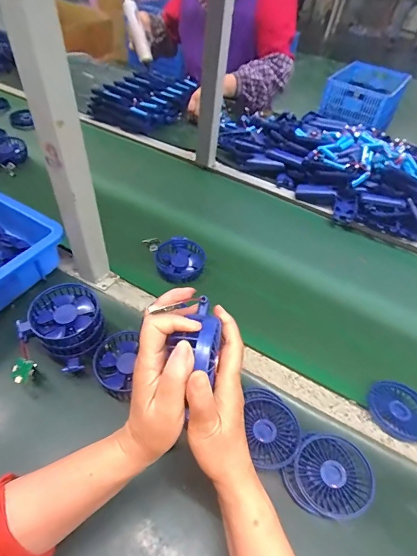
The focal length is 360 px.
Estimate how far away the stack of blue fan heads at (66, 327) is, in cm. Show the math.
Endpoints: (90, 289), (46, 350)
Actual size: about 10.9 cm
Apparent size = sqrt((90 - 46)^2 + (350 - 289)^2) = 75 px
Distance from the camera = focal length * actual size / apparent size = 360 * 10.9 / 75 = 52.3 cm
